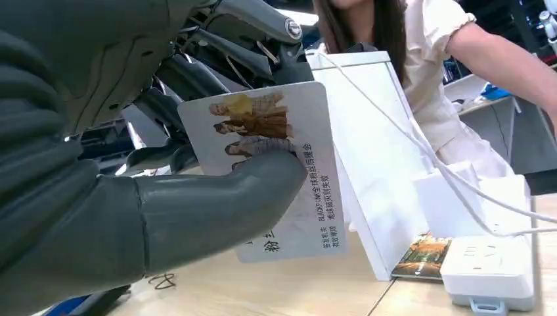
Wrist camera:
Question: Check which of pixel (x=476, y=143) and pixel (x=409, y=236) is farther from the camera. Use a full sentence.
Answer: Comparing how far pixel (x=476, y=143) and pixel (x=409, y=236) are from the camera, the farther is pixel (x=476, y=143).

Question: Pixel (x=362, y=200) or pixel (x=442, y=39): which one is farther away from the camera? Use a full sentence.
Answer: From the camera's viewpoint, the farther of pixel (x=362, y=200) and pixel (x=442, y=39) is pixel (x=442, y=39).

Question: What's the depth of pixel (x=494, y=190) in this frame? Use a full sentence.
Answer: The z-distance from the camera to pixel (x=494, y=190) is 33.6 cm.

